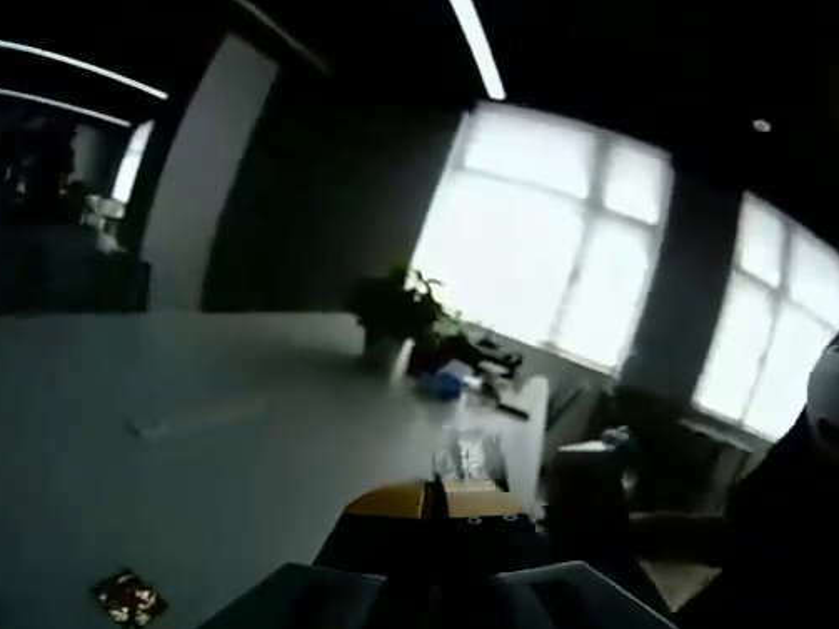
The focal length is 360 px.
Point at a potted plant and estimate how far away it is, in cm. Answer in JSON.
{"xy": [397, 309], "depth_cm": 114.8}
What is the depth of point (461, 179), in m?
2.467
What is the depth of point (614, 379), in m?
2.163
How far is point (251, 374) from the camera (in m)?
0.779
